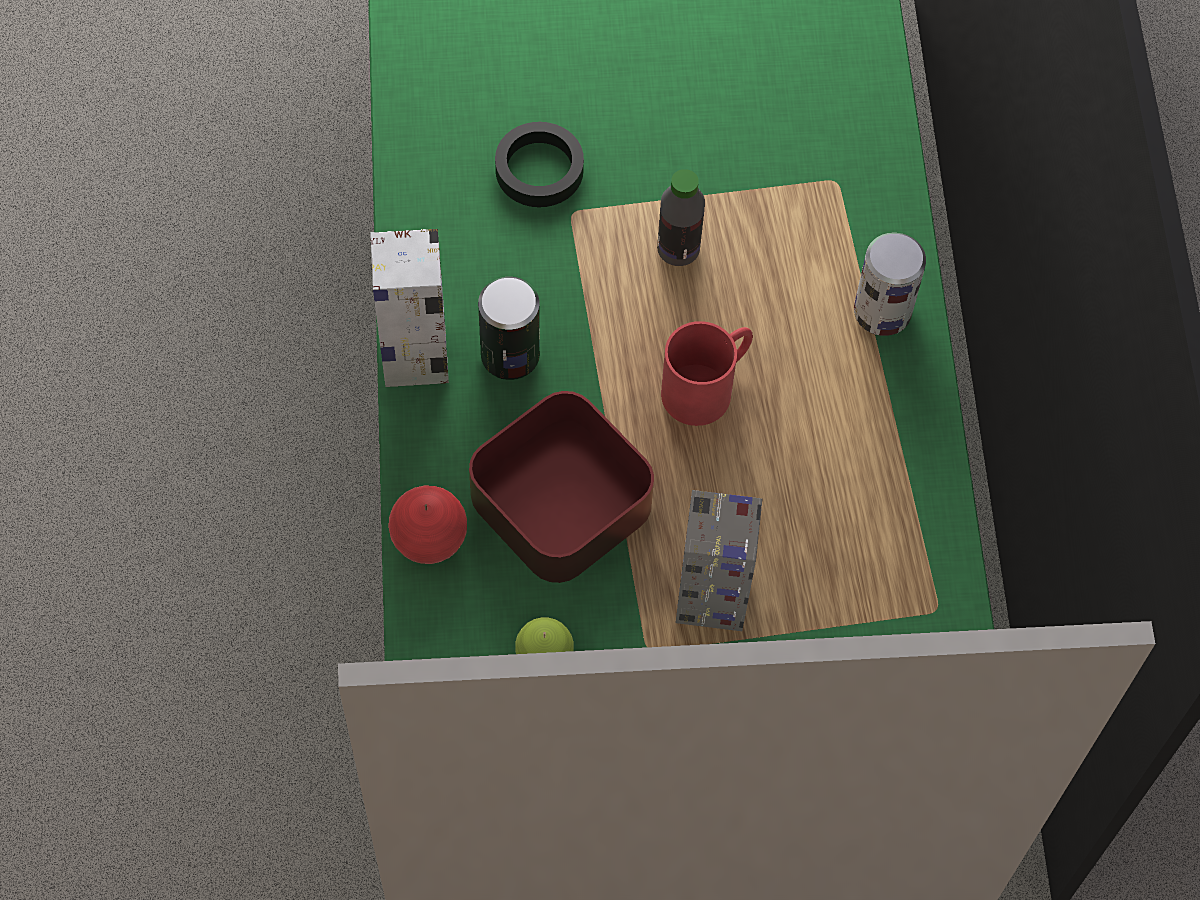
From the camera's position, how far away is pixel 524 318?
8.284 feet

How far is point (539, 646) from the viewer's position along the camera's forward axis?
2428 millimetres

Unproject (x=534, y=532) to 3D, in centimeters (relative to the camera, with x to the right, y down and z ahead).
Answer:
(-7.1, 8.9, 254.3)

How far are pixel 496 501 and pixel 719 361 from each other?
0.964 feet

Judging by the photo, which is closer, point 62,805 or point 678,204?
point 678,204

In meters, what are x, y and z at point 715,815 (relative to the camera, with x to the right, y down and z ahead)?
(0.111, 0.352, 2.269)

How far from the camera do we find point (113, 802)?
3.27 meters

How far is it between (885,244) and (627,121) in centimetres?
38.8

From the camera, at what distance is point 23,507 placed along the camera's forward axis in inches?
136.61

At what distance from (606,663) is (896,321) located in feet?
2.79

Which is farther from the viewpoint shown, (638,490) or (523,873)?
(638,490)

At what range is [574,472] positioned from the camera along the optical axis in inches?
101.42

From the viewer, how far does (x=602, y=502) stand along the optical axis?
2.56 m

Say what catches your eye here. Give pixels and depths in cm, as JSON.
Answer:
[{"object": "mug", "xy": [701, 371], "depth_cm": 263.4}, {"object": "can", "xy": [509, 327], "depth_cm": 252.2}]

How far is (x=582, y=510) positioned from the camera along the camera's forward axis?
255.6 cm

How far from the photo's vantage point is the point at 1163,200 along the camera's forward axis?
8.421 feet

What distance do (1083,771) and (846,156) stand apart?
863 millimetres

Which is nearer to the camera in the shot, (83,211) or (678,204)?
(678,204)
